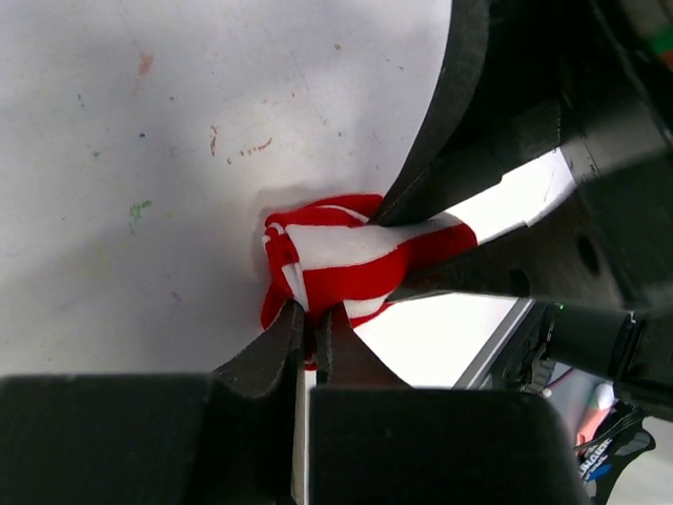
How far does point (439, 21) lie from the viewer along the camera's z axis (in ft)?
0.631

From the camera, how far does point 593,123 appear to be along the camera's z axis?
0.086 meters

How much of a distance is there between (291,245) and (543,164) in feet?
0.891

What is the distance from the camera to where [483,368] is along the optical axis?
323 millimetres

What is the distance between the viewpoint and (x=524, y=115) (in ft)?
0.353

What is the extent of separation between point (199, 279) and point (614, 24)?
121mm

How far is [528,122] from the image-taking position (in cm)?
11.2

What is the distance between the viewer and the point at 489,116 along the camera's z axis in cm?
10.3

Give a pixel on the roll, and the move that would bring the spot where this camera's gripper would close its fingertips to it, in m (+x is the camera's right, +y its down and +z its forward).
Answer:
(337, 258), offset (0.007, -0.017, -0.020)

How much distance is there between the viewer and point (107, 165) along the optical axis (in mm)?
108

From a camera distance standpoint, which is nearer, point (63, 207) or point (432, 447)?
point (432, 447)

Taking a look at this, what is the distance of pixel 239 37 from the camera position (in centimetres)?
12.6

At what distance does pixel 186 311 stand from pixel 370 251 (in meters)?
0.063

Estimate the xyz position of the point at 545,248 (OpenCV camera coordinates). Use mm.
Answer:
(43, -1, 83)

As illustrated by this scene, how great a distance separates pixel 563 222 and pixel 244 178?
0.099m

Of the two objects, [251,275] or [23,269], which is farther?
[251,275]

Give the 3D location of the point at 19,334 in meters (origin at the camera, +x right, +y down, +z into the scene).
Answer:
(-0.079, 0.020, 0.102)
